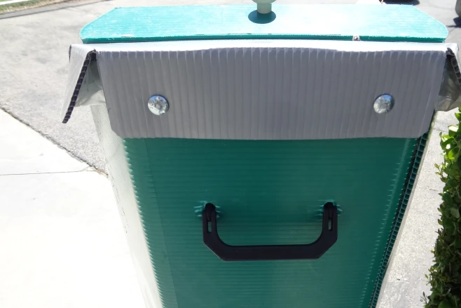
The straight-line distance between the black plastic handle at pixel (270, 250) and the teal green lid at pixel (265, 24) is 0.199 m.
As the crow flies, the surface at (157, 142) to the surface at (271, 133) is 0.095 m.
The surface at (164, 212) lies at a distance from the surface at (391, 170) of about 0.207 m.
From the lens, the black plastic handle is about 0.584 m away.
